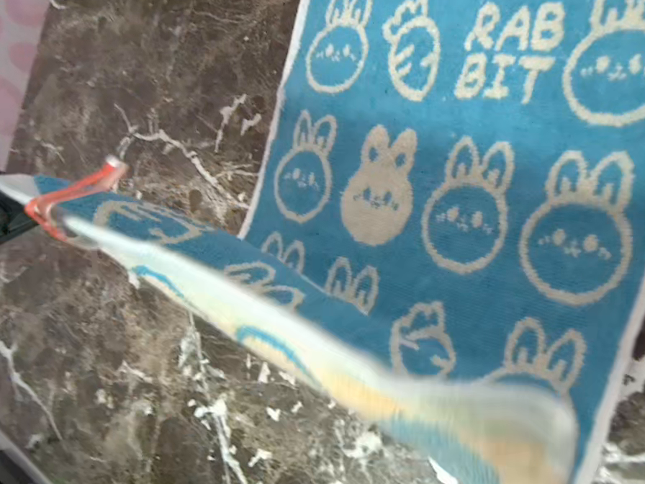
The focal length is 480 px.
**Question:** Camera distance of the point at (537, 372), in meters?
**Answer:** The camera is separated from the point at (537, 372) by 0.206 m.

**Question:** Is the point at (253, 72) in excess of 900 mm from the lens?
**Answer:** Nope.

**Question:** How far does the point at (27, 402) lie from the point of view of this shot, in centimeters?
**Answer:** The point at (27, 402) lies at roughly 51.8 cm from the camera.

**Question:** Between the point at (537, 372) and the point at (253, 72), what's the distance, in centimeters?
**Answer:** As the crow flies, the point at (537, 372) to the point at (253, 72) is 28.4 cm.

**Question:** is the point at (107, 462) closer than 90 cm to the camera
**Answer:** Yep.

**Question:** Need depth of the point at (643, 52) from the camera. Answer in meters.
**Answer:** The camera is separated from the point at (643, 52) by 0.195 m.

